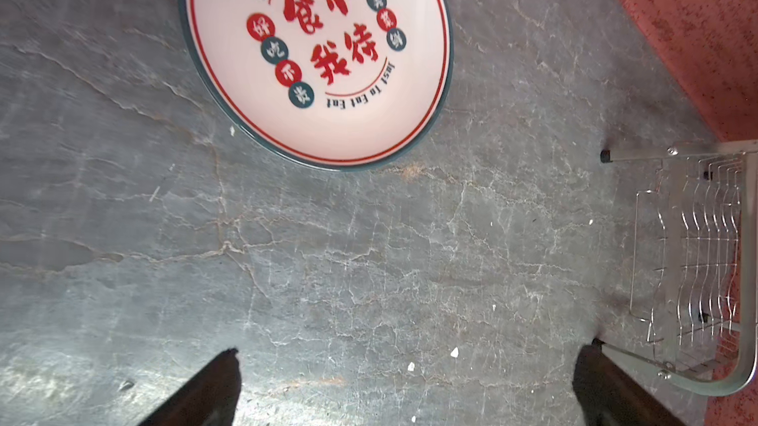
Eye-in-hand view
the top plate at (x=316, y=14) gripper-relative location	left: 6.9 cm / up: 7.3 cm / forward: 21.5 cm
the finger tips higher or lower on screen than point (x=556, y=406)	higher
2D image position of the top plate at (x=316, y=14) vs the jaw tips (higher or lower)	higher
